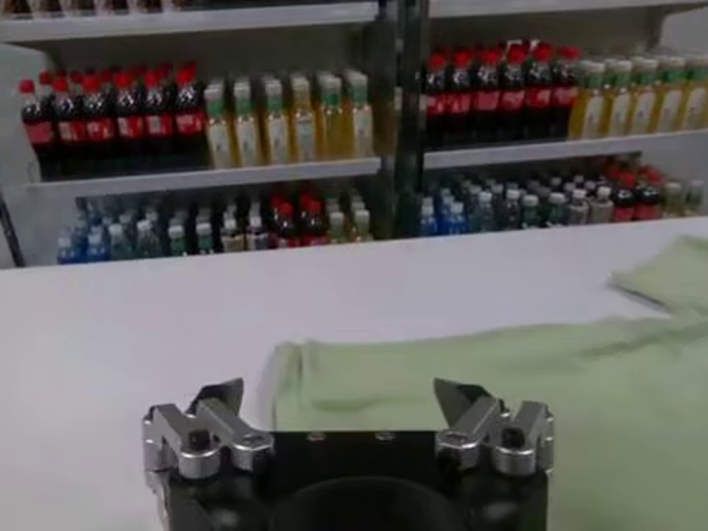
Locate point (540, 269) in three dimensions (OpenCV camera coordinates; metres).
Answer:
(0.187, 0.004, 0.501)

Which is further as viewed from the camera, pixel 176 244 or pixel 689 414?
pixel 176 244

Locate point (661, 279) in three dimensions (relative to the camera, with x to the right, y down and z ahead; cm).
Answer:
(29.5, 1.3, 48.5)

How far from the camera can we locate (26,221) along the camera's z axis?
112.0 cm

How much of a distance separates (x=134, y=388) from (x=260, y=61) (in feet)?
4.13

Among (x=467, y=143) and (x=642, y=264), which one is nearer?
(x=642, y=264)

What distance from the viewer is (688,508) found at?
265mm

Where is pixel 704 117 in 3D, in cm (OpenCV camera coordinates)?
(94.8, -40.1, 138.1)

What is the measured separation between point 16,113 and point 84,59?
1.041 ft

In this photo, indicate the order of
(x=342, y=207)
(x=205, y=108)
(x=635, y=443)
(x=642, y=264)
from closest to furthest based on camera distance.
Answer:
1. (x=635, y=443)
2. (x=642, y=264)
3. (x=205, y=108)
4. (x=342, y=207)

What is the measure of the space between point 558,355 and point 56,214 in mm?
1317

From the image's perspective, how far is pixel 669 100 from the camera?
1340 mm

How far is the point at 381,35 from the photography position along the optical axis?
1.13 m

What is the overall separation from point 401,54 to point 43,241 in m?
1.01

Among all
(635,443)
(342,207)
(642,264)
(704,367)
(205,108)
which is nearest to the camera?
(635,443)

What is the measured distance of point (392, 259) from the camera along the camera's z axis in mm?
519

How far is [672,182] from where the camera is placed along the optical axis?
146.1 centimetres

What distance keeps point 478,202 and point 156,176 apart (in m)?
0.86

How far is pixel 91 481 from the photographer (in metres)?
0.27

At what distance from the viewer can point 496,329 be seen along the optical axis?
40.7cm

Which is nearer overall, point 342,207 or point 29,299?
point 29,299

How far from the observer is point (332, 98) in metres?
1.20

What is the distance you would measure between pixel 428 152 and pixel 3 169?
103.6 cm
